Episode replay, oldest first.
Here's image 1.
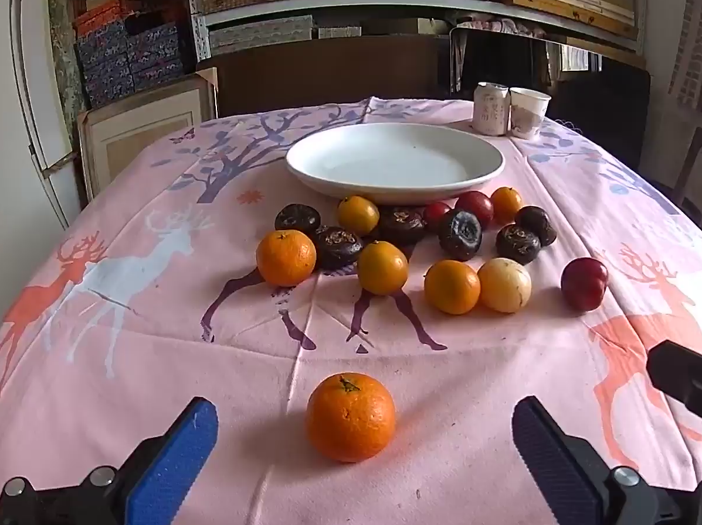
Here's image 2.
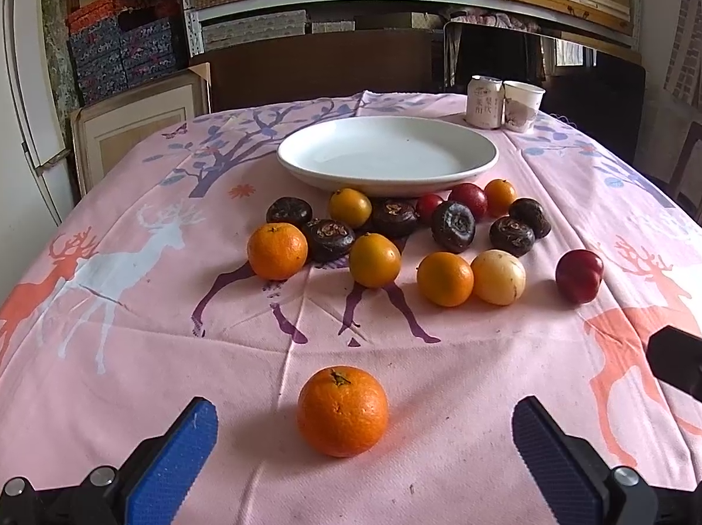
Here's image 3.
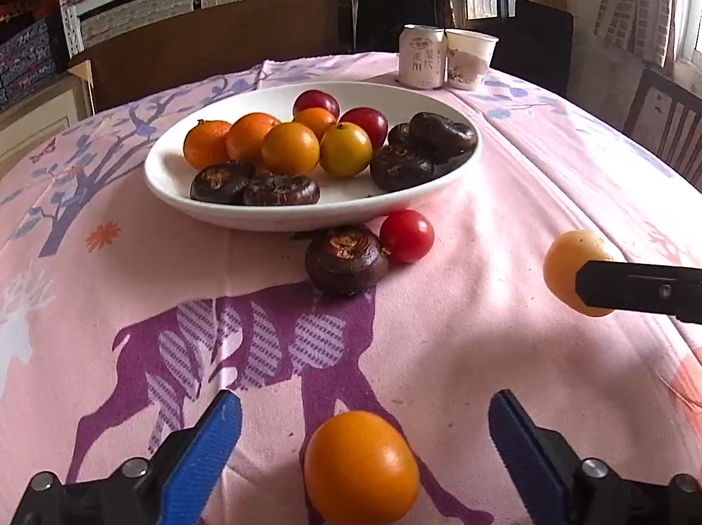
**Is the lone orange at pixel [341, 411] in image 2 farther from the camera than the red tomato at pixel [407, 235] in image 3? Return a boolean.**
false

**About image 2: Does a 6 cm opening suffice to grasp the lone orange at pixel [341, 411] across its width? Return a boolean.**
true

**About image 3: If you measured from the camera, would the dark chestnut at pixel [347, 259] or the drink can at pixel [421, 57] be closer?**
the dark chestnut

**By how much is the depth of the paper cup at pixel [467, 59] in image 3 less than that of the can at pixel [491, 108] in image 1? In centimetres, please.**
13 cm

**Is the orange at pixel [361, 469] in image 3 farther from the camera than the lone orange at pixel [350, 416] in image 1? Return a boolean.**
false

